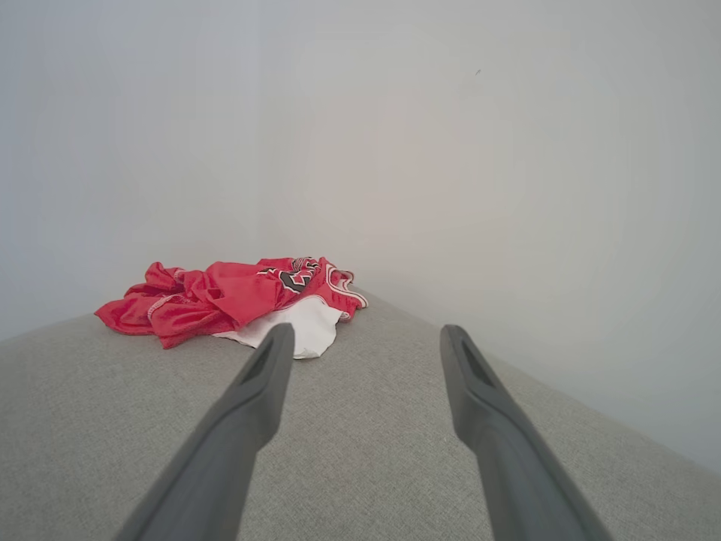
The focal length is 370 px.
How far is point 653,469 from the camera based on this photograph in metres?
0.326

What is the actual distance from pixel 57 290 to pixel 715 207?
3.785 ft

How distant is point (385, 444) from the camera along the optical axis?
1.004 ft

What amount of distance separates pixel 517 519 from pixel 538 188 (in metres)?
0.554

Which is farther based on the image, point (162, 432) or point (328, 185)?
point (328, 185)

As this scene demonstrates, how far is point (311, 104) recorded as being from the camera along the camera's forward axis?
792 millimetres

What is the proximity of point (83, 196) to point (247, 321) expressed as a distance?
2.032ft

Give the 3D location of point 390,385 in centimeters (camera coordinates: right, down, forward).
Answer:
(3.0, 11.7, 37.8)

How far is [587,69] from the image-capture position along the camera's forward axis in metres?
0.458

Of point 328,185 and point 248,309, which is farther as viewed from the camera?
point 328,185

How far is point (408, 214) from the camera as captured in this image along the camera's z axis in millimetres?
701

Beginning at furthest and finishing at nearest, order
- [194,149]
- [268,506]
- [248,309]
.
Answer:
[194,149], [248,309], [268,506]

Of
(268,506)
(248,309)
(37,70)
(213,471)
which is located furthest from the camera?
(37,70)

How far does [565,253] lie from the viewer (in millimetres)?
535

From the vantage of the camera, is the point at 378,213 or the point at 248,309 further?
the point at 378,213

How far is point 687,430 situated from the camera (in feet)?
1.593

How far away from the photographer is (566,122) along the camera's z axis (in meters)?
0.490

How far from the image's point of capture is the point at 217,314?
0.418 meters

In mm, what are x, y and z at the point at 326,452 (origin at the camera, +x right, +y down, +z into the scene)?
(-27, 144, 294)

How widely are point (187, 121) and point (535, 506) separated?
968 millimetres

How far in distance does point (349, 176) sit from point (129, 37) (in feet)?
1.651

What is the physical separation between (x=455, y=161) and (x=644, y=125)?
0.836 ft

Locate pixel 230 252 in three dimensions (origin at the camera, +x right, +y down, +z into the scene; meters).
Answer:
(-0.366, -0.051, 1.051)
